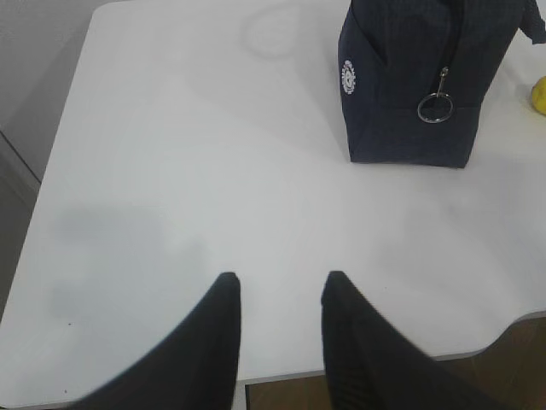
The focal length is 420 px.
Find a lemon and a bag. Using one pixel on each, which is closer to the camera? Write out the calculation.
Lemon: pixel (539, 95), depth ≈ 47.0 cm
Bag: pixel (409, 85), depth ≈ 37.0 cm
Depths: 37.0 < 47.0
Closer to the camera: bag
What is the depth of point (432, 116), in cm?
39.0
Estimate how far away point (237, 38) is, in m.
0.578
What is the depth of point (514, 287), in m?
0.363
